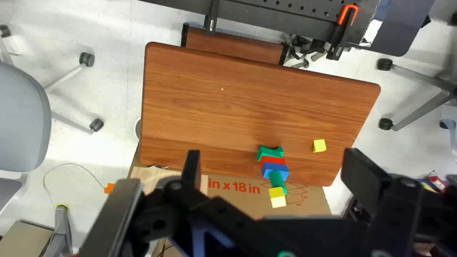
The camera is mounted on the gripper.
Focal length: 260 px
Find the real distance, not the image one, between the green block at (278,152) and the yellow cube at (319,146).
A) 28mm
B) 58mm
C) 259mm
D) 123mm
D
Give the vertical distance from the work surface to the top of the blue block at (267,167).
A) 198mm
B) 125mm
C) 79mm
B
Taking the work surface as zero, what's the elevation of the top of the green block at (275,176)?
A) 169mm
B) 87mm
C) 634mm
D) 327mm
A
